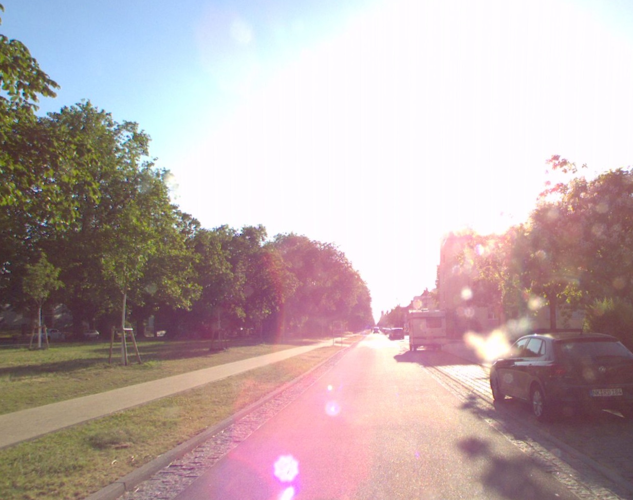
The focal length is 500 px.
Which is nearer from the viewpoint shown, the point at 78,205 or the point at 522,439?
the point at 522,439

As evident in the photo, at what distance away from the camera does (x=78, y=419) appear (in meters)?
7.89

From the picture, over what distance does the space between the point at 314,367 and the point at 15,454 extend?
48.3 feet

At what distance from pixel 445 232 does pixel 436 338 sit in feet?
140

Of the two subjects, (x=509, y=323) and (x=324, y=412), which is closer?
(x=324, y=412)

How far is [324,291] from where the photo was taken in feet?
205

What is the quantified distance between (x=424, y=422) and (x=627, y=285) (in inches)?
423

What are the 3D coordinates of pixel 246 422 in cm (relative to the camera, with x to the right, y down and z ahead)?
(-118, 294, 842)

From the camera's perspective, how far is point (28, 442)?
6349mm

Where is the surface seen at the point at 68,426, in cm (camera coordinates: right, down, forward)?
(-354, 254, 735)

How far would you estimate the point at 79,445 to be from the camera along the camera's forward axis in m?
6.34

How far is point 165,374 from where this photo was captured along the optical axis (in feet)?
51.3

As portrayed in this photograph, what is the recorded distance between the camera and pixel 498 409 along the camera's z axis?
9065 millimetres

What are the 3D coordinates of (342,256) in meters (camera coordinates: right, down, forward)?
(3.69, 1.01, 65.82)

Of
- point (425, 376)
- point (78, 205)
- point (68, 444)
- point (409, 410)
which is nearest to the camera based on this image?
point (68, 444)

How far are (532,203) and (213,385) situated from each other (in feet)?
34.4

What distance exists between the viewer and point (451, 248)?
6800 cm

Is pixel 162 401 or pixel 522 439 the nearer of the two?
pixel 522 439

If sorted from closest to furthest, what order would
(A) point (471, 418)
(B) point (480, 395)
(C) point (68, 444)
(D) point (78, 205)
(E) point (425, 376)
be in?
(C) point (68, 444) < (A) point (471, 418) < (D) point (78, 205) < (B) point (480, 395) < (E) point (425, 376)

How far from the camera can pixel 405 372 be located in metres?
17.2

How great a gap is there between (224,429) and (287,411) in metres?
1.88

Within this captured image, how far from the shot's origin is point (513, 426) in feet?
23.7

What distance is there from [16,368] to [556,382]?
17970mm
